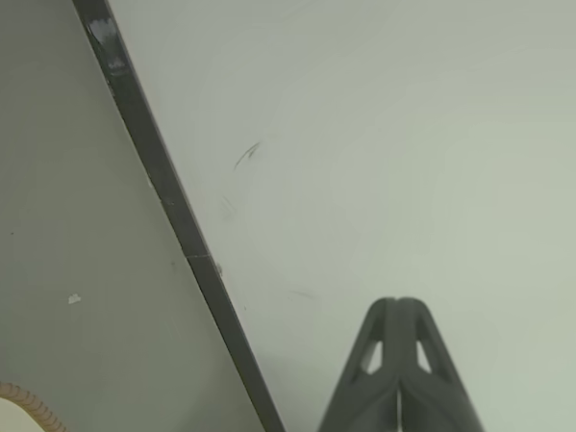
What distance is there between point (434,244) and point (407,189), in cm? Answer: The direct distance between point (434,244) and point (407,189) works out to 10.4 centimeters.
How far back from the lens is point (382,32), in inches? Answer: In camera coordinates, point (382,32) has a depth of 24.1 inches.
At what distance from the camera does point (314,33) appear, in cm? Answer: Point (314,33) is at a depth of 64.0 centimeters.
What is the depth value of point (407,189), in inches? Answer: Point (407,189) has a depth from the camera of 27.3 inches.
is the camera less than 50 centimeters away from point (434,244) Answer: Nope
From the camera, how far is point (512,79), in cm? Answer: Looking through the camera, point (512,79) is about 58.3 centimeters away.
